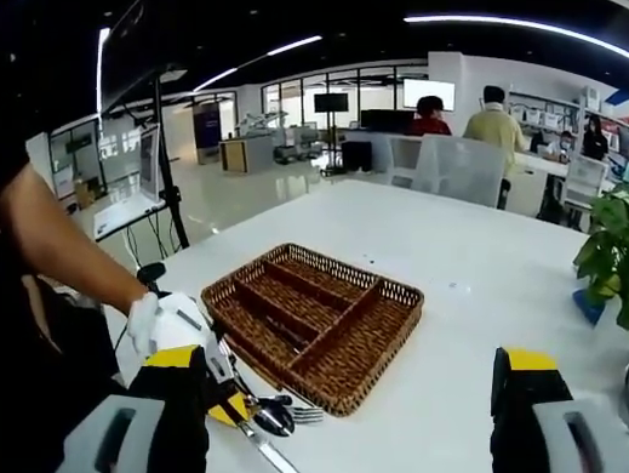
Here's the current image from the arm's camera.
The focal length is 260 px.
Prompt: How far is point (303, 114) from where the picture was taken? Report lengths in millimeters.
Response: 6061

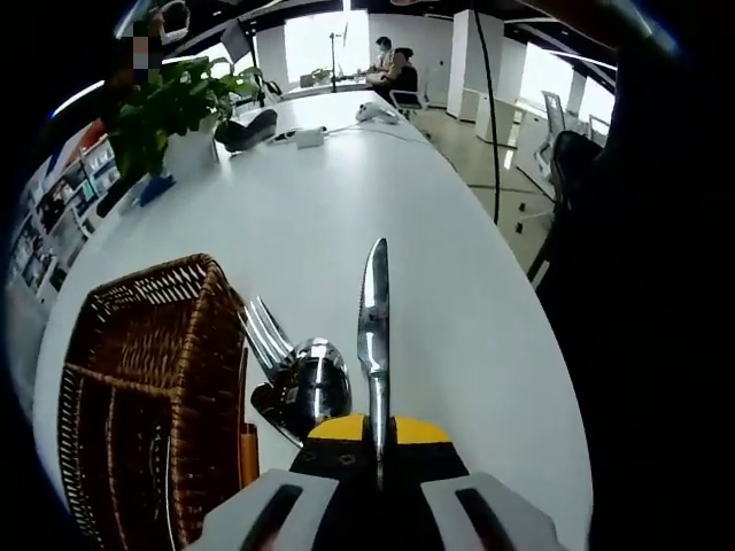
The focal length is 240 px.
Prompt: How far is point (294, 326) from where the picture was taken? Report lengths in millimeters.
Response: 163

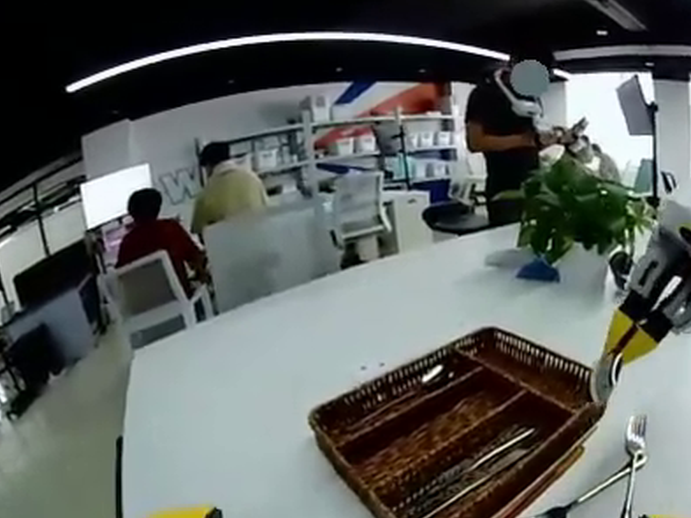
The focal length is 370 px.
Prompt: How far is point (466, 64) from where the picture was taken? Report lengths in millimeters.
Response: 5420

